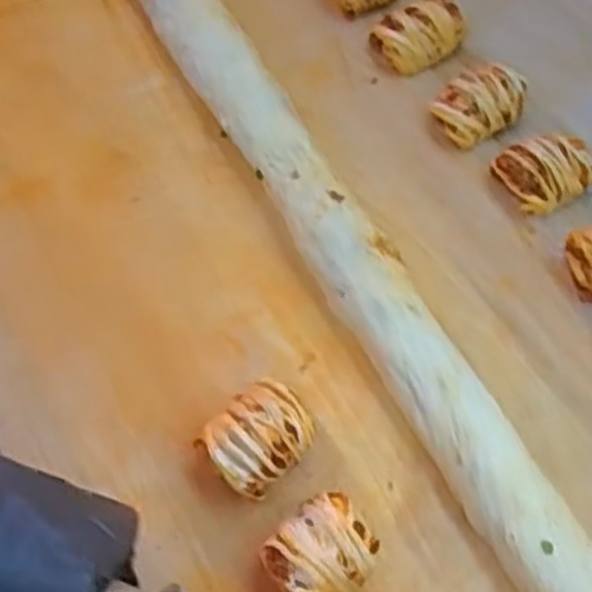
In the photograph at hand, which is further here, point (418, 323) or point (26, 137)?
point (26, 137)

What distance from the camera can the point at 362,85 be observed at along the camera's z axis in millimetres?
691

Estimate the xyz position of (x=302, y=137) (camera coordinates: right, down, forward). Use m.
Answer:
(0.005, -0.120, 0.617)

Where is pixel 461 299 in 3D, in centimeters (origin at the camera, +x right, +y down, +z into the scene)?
(12.5, 0.2, 62.7)

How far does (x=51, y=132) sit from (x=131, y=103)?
0.07 metres

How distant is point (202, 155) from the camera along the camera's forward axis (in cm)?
66.9

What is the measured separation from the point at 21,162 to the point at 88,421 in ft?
0.75

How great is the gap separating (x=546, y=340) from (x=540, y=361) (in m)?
0.02

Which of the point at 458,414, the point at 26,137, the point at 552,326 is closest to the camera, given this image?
the point at 458,414

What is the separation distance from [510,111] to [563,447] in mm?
262

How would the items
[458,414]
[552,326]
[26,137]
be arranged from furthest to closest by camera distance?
1. [26,137]
2. [552,326]
3. [458,414]

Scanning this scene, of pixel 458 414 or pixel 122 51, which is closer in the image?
pixel 458 414

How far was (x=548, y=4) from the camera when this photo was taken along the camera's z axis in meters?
0.71

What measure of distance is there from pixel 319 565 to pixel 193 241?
0.26 metres

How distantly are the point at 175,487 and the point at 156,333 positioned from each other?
10.9 cm

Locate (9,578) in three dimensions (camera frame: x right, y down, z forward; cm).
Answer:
(-11.8, 11.6, 34.7)

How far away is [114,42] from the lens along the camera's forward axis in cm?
69.7

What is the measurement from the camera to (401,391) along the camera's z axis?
570mm

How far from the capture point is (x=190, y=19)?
0.67 meters

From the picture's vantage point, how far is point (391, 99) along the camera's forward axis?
27.07 inches

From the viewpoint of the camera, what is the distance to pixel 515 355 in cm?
60.0

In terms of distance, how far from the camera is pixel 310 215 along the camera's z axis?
606 mm
